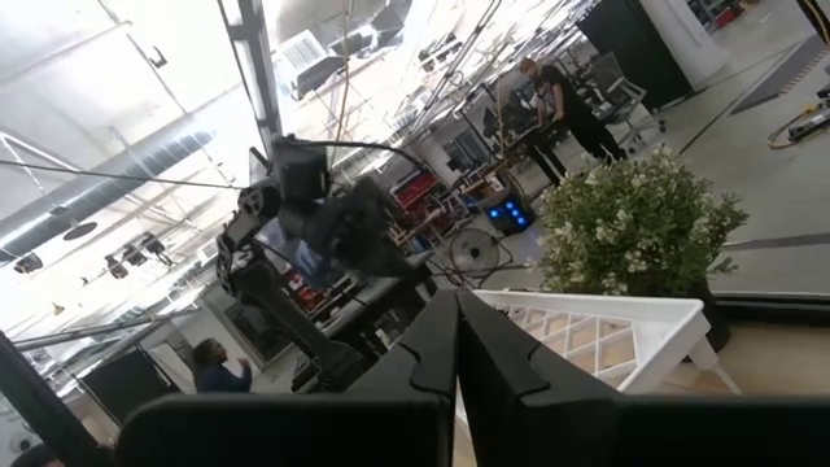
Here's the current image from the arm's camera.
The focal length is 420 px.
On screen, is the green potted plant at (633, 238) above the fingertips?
Yes.

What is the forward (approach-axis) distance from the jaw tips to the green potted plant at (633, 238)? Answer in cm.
Approximately 23.9 cm.

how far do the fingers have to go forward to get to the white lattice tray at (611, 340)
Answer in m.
Looks like 0.142 m.

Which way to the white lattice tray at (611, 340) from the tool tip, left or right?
Right for the white lattice tray at (611, 340).

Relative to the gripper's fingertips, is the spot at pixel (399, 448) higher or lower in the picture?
In the picture, the spot at pixel (399, 448) appears lower than the gripper's fingertips.

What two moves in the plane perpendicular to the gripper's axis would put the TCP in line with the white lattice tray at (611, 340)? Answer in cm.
The gripper should go 12.0 cm to the right and 10.7 cm down.

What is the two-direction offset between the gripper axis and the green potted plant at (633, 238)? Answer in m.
Aligning the claw with the green potted plant at (633, 238) in gripper coordinates takes 0.175 m to the right and 0.071 m down.

